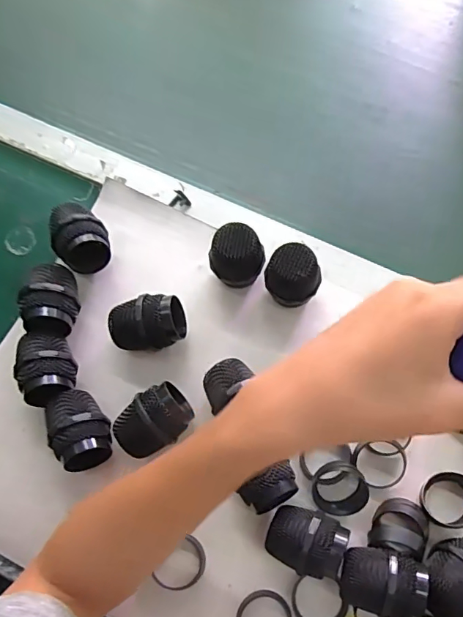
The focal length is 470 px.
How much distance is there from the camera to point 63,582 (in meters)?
0.281

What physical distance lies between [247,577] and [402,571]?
0.123 metres

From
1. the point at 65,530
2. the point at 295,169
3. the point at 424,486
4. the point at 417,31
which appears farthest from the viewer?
the point at 417,31

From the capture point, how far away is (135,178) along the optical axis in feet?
1.669

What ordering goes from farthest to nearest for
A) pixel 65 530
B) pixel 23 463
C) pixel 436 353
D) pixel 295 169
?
pixel 295 169 > pixel 23 463 > pixel 65 530 > pixel 436 353

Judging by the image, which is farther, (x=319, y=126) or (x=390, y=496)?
(x=319, y=126)

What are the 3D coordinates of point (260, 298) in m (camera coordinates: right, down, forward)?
(0.029, -0.006, 0.447)

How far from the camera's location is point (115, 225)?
483mm

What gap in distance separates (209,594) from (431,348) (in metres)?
0.284

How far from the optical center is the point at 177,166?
52.5cm

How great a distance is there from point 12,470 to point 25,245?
21.5 centimetres

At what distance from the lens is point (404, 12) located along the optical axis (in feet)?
1.948

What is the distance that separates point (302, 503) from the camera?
0.364 metres

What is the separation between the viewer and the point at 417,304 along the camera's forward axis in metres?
0.203

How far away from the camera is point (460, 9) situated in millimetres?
590

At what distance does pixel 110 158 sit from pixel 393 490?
1.399 ft

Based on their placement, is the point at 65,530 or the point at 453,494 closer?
the point at 65,530

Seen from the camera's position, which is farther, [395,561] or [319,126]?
[319,126]

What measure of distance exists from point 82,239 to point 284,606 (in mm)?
352

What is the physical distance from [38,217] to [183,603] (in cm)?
38.4

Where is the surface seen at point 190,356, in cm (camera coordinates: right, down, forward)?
(-3.5, 4.6, 42.4)

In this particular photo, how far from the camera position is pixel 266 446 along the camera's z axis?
0.224 m

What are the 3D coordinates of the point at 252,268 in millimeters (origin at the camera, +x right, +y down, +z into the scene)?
(20, -31, 427)
